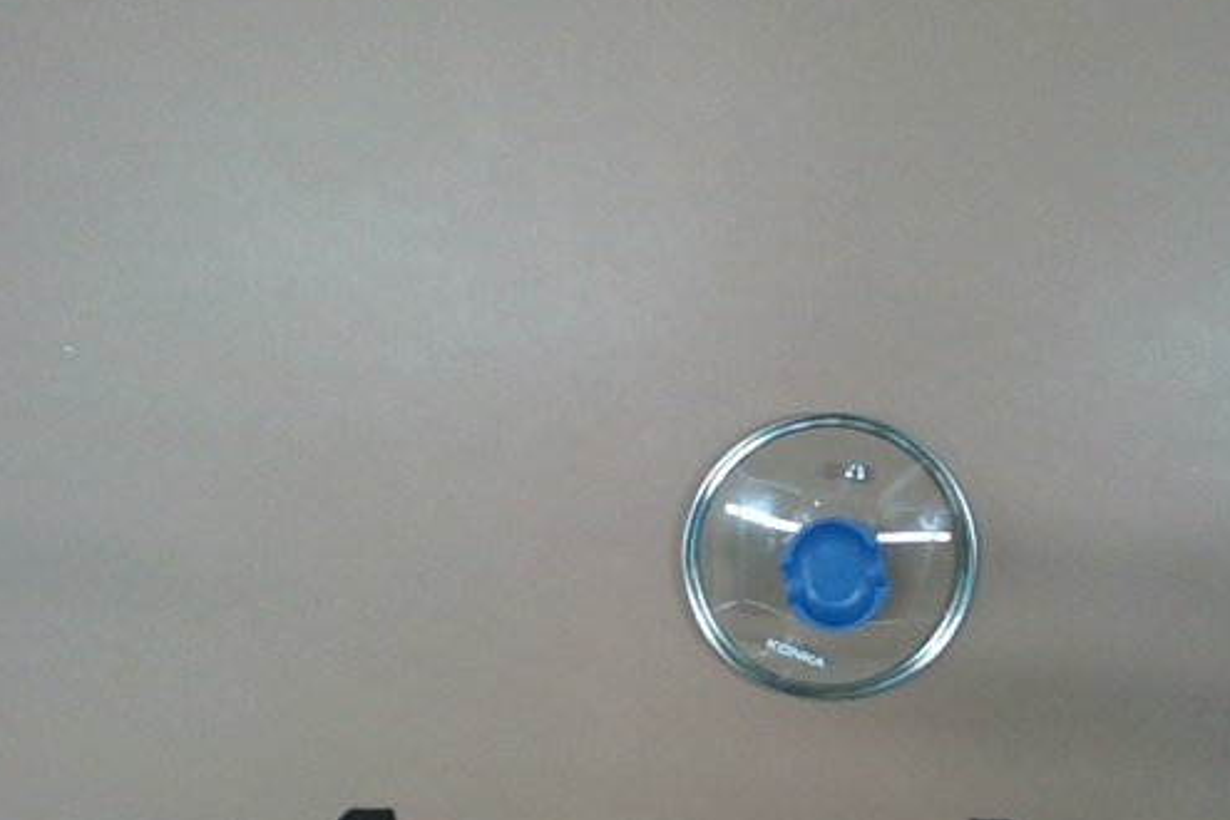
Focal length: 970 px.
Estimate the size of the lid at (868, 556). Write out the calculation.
Actual span ≈ 17.3 cm
Edges: (684, 556), (975, 556)
Apparent span = 975 - 684 = 291 px
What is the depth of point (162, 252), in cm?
56.2
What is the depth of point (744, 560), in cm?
57.8
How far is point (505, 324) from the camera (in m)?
0.565
